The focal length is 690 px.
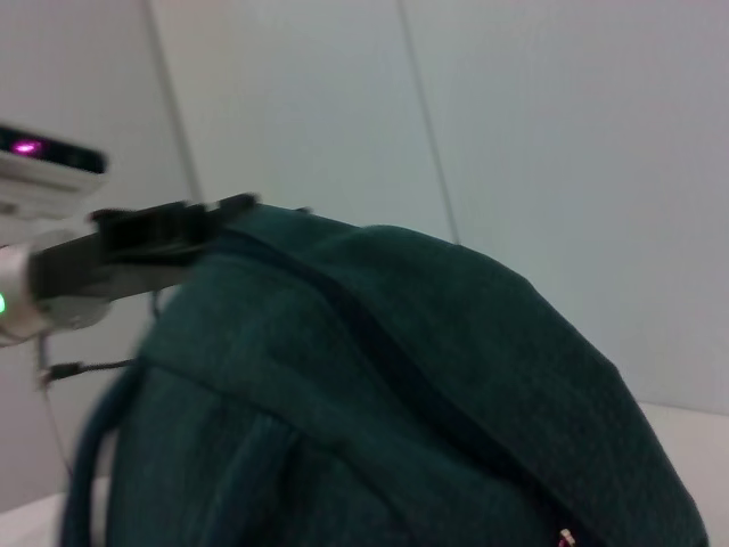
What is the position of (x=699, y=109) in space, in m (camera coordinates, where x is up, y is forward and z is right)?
(0.107, 0.449, 0.211)

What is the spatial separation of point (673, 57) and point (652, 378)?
24.0 cm

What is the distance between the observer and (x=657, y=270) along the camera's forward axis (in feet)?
1.67

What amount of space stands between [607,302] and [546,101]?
165mm

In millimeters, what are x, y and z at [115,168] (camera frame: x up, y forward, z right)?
(208, 1332, -492)

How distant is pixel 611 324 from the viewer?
0.56 meters

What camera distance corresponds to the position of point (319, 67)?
79.5 cm

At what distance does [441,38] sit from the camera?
0.61 meters

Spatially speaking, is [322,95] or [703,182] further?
[322,95]

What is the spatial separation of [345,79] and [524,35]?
0.873ft

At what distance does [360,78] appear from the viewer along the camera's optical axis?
73.2 centimetres

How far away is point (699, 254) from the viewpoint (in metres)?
0.48

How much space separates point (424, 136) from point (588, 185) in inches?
7.60

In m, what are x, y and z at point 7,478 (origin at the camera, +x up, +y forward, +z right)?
(-0.348, 1.200, -0.629)

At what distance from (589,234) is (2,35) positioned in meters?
1.17

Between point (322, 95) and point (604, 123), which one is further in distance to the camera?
point (322, 95)

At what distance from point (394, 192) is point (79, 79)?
2.817 ft

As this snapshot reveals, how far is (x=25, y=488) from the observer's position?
1212 millimetres

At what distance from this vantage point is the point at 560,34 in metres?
0.51

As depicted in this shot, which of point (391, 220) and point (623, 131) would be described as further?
point (391, 220)

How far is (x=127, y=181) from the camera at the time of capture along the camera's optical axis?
1339mm
